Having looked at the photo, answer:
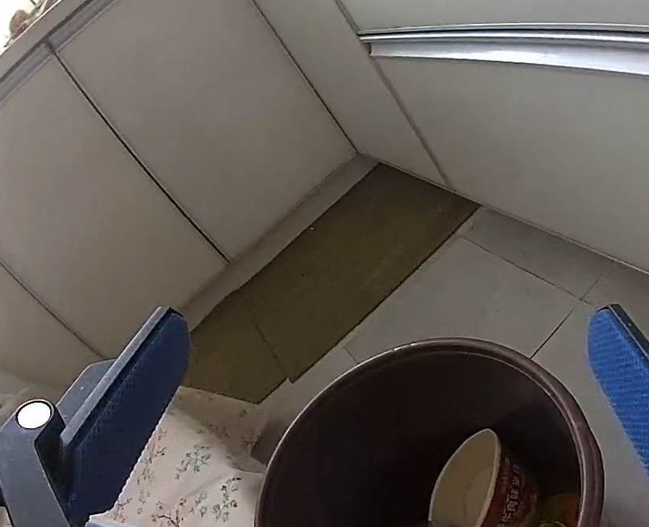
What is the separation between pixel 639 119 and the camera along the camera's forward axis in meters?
0.334

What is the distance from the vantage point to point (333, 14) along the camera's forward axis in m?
0.666

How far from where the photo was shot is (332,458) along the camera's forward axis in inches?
16.10

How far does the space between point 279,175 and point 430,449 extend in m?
0.790

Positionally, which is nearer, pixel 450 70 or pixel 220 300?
pixel 450 70

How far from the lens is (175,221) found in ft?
3.465

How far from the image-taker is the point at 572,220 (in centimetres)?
56.0

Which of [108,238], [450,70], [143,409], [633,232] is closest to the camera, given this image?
[143,409]

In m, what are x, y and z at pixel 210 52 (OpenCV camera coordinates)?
(-0.247, -0.427, 0.939)

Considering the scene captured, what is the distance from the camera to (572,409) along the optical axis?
0.882 ft

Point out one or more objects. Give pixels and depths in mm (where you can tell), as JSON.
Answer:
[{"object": "noodle cup", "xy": [488, 485]}, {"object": "bin", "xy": [584, 462], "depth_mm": 241}]

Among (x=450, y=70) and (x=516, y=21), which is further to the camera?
(x=450, y=70)

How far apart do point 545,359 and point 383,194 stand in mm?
606

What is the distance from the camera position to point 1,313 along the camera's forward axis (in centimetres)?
96.1

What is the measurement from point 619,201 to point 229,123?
0.806 meters

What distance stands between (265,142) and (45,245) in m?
0.551

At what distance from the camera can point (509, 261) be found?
768 mm

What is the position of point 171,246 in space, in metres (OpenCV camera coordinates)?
(-0.345, -0.029, 1.073)
